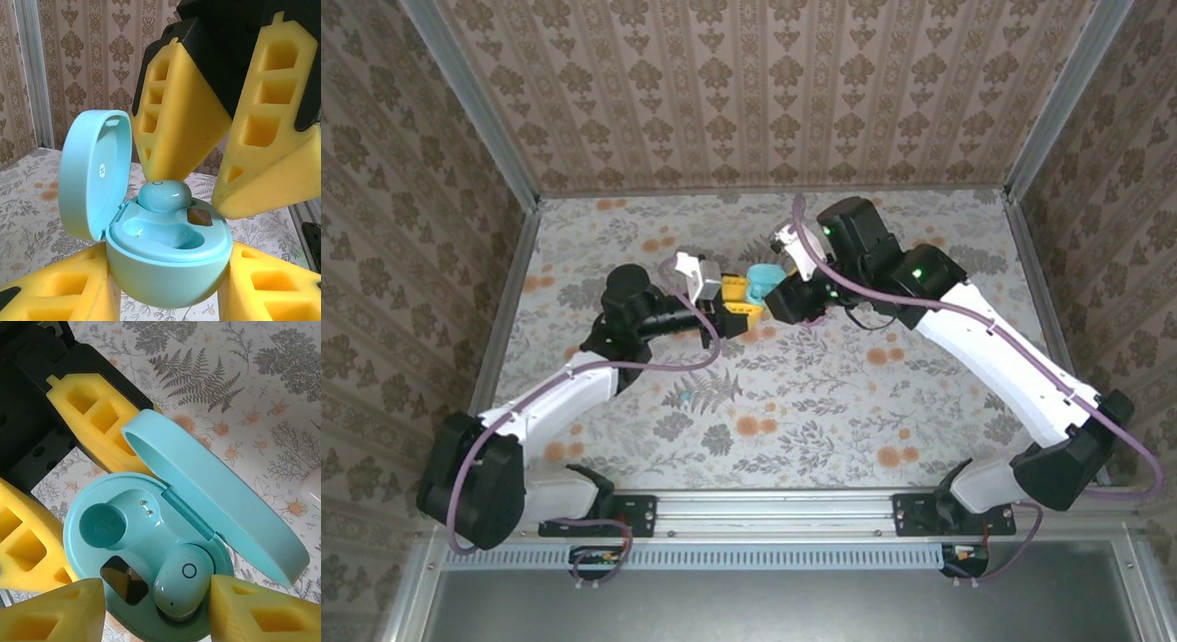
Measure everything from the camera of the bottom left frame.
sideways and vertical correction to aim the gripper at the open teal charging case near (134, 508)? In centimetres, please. Left by 0.7 cm and up by 1.6 cm.
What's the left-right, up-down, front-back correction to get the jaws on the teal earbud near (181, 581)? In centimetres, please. Right by 0.7 cm, up by 0.6 cm and back by 0.2 cm.
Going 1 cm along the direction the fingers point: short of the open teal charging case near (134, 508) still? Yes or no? Yes.
